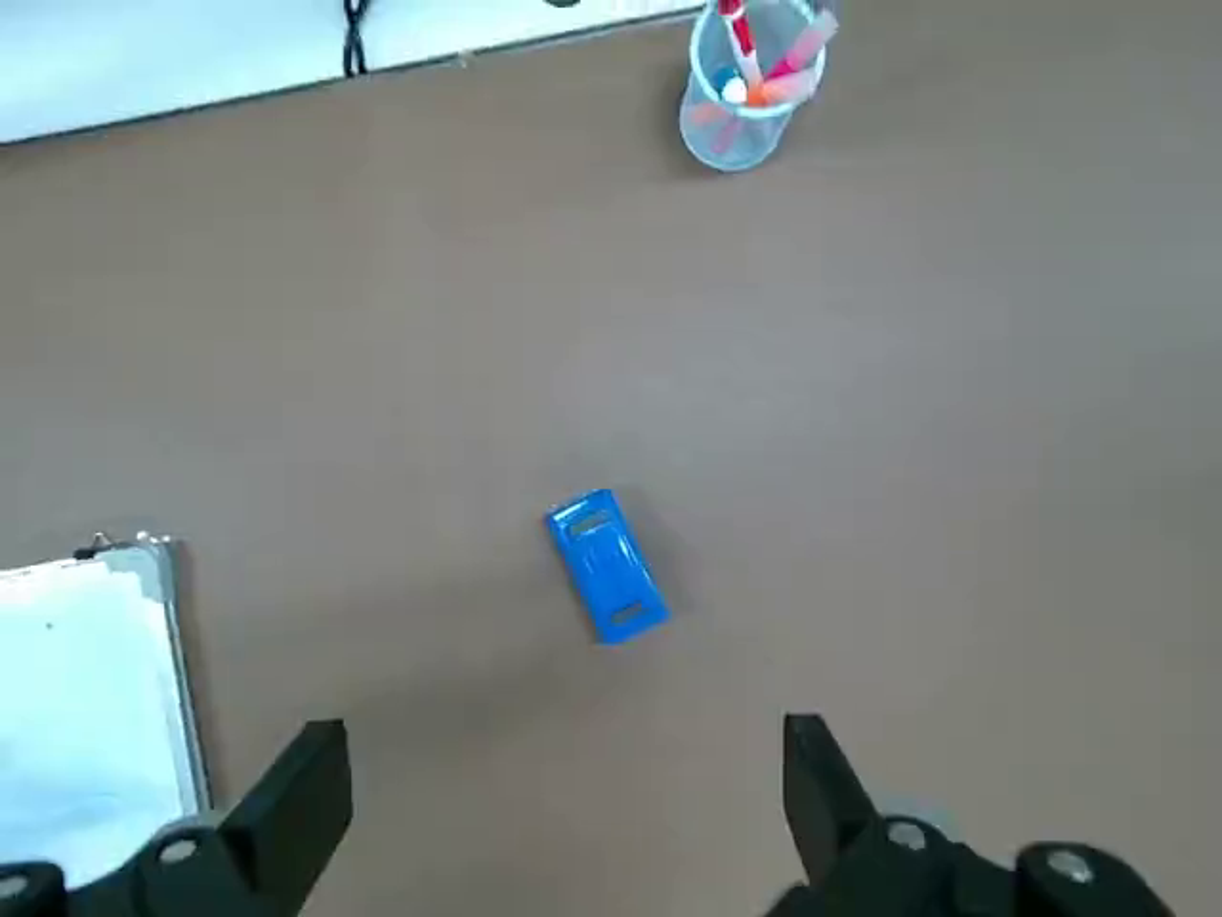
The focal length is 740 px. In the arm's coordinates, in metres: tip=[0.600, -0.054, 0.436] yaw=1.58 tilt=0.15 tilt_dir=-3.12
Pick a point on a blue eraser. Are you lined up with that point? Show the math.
Blue eraser: pixel (592, 533)
Spot straight below the gripper: (605, 552)
Gap right in the image ≈ -0.009 m
Gap up in the image ≈ 0.013 m
Image right, in the arm's axes = (cos(yaw), sin(yaw)) = (cos(1.58), sin(1.58)) = (-0.009, 1.000)
Image up, in the arm's axes = (-sin(yaw), cos(yaw)) = (-1.000, -0.009)
Move = gap right * image right + gap up * image up = -0.009 * (-0.009, 1.000) + 0.013 * (-1.000, -0.009) = (-0.013, -0.009) m
Target = tip + move = (0.600, -0.054) + (-0.013, -0.009) = (0.587, -0.063) m
Length of the move = sqrt((-0.013)^2 + (-0.009)^2) = 0.016 m
Lined up (within 0.02 m)? 0.016 < 0.02, so yes
